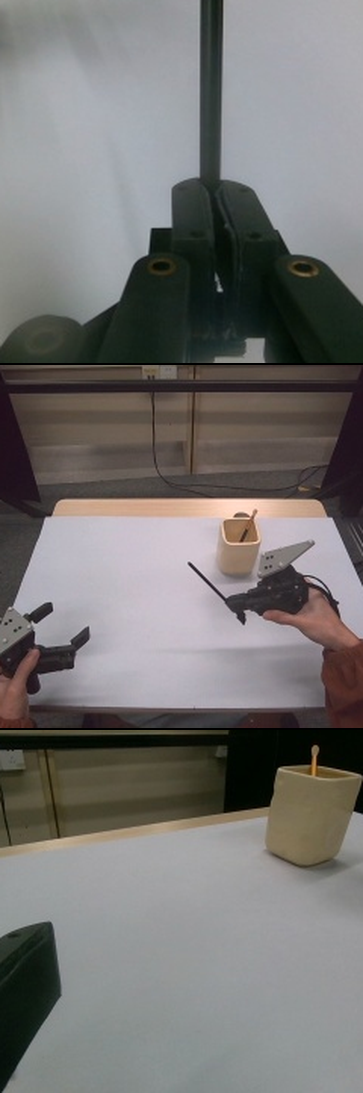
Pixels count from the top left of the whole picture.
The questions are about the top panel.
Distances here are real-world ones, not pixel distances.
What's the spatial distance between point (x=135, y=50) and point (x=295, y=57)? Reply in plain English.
I'd say 151 millimetres.
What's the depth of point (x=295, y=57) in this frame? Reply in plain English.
Estimated at 328 millimetres.
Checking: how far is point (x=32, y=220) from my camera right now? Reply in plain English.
Close to 256 millimetres.
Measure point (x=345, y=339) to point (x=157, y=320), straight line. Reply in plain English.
approx 29 millimetres
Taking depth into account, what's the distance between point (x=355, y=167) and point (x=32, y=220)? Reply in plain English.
roughly 234 millimetres
